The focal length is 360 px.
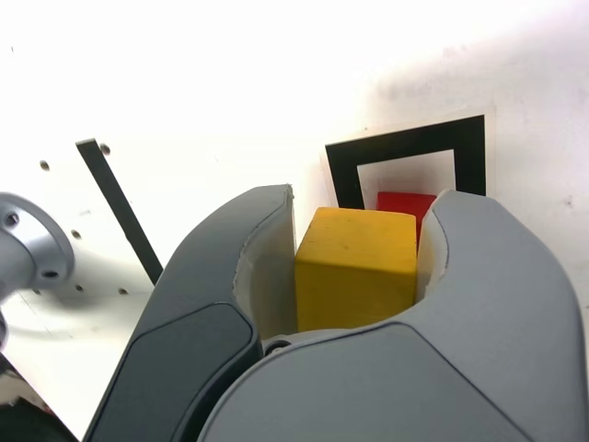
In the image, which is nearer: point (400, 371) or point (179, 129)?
point (400, 371)

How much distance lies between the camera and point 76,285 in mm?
363

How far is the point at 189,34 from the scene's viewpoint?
22.2 cm

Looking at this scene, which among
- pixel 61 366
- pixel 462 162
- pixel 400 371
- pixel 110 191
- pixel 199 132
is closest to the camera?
pixel 400 371

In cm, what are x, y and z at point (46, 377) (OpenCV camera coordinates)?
(-32.4, 20.5, 47.0)

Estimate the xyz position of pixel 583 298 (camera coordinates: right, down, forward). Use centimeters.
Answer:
(21.1, 5.6, 25.8)

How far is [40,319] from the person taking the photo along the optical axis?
1.331 ft

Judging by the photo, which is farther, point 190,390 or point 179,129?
point 179,129

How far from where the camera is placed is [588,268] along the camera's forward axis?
0.246m

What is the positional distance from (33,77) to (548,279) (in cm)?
32.4

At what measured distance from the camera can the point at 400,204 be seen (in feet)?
0.773

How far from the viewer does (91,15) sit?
0.228 metres

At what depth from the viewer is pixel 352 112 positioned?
0.743 feet

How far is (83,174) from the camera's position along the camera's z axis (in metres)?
0.292

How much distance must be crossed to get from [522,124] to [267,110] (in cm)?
15.5

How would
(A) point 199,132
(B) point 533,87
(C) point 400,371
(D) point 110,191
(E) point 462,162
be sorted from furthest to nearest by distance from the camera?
(D) point 110,191
(A) point 199,132
(E) point 462,162
(B) point 533,87
(C) point 400,371

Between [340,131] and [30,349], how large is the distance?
468 millimetres

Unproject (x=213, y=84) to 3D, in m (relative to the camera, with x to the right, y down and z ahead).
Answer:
(-0.051, -0.090, 0.235)

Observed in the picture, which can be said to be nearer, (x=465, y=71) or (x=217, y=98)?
(x=465, y=71)

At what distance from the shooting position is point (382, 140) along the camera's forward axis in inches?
9.12

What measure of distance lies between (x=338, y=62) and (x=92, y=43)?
6.45 inches

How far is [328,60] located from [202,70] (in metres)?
0.082

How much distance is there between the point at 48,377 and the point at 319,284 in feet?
1.687
